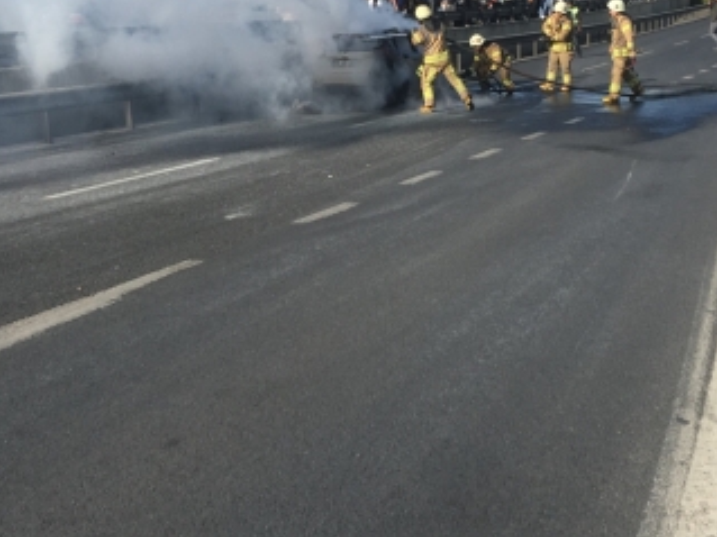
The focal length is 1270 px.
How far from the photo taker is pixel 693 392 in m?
5.98

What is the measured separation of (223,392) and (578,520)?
2.05m

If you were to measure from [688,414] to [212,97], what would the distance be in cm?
1635

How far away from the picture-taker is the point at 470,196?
1203 centimetres

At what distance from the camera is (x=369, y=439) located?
5.36m

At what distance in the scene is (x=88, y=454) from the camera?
17.1ft

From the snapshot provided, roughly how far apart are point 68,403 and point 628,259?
15.0ft

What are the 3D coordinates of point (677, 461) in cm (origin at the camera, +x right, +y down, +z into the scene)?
(126, 76, 512)

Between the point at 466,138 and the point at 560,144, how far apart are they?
1518 millimetres

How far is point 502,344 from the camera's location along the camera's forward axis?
22.3ft

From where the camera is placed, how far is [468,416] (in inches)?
222

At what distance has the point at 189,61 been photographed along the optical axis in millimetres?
20542

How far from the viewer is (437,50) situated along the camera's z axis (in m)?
21.1

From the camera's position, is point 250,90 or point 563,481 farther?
point 250,90

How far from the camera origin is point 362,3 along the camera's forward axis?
22830mm

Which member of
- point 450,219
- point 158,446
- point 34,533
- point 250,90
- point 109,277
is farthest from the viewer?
point 250,90

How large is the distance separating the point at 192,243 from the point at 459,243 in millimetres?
2038

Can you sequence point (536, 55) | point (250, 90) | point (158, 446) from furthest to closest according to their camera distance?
point (536, 55) → point (250, 90) → point (158, 446)

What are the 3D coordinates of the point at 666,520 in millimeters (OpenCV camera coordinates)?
(1080, 880, 4547)

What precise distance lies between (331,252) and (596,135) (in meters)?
8.67

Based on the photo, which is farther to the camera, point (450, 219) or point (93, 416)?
point (450, 219)

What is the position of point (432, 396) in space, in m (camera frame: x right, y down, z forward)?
(0.34, 0.59, 5.92)
